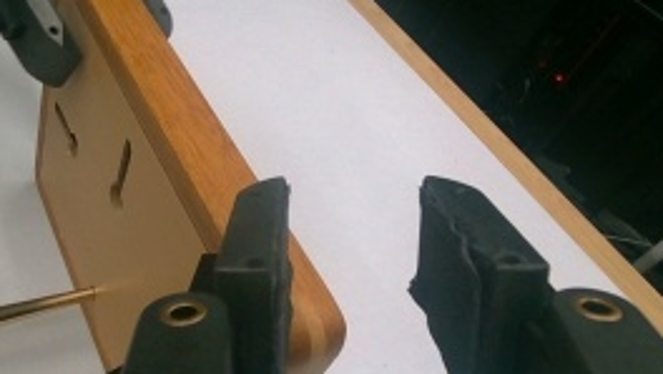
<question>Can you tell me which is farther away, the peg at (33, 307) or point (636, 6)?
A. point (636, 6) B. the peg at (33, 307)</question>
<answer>A</answer>
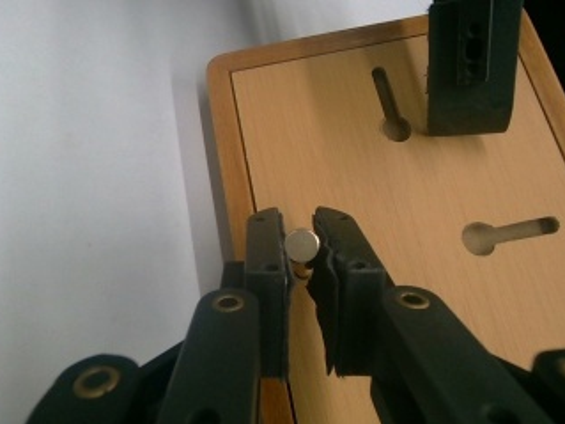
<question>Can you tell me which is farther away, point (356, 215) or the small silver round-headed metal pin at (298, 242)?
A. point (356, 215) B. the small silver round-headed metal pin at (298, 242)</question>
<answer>A</answer>
